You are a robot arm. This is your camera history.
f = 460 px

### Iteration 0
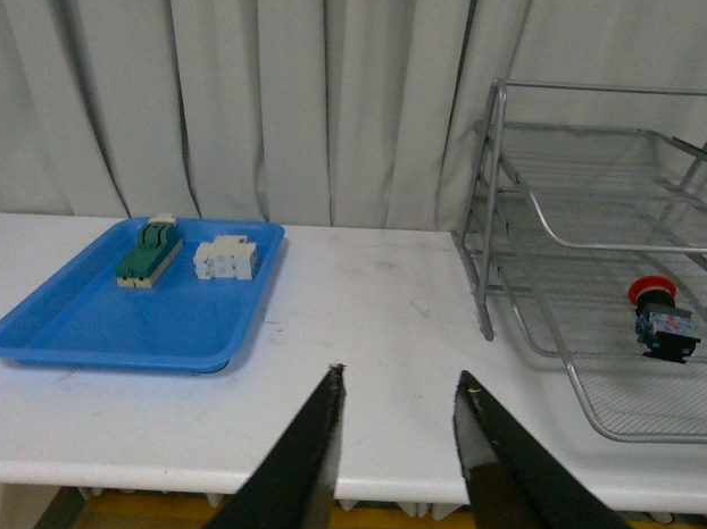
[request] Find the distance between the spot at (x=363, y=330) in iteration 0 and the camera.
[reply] 20.9 in

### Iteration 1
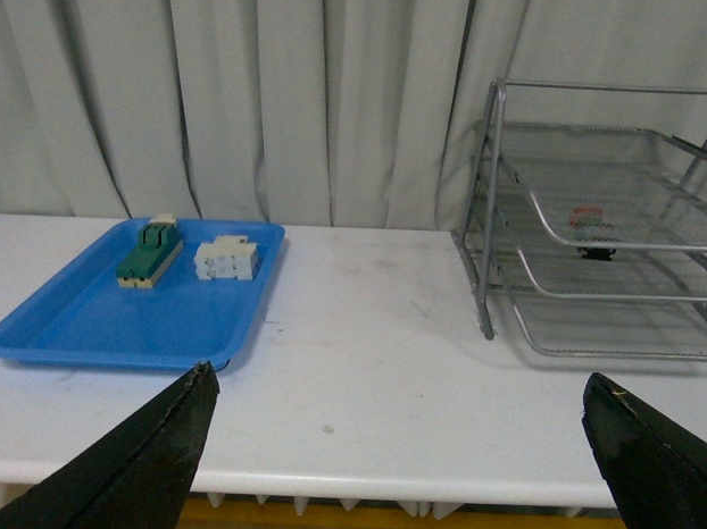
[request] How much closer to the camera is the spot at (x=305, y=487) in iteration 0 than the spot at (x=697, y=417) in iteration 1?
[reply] 14.5 in
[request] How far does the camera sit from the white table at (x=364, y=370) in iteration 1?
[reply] 18.6 in
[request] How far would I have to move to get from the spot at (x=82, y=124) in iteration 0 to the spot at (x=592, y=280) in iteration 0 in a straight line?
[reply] 30.4 in
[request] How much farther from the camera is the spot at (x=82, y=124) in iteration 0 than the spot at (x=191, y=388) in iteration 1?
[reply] 22.7 in
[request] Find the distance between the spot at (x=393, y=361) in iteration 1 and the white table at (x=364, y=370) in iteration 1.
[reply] 1.4 in
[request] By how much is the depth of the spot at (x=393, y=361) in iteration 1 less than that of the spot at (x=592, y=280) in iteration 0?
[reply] 6.2 in
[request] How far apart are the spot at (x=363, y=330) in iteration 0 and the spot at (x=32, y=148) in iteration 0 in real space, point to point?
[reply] 23.5 in
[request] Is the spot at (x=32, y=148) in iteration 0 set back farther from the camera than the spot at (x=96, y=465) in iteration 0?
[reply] Yes
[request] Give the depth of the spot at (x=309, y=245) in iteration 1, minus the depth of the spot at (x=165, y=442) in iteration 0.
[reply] 12.8 in
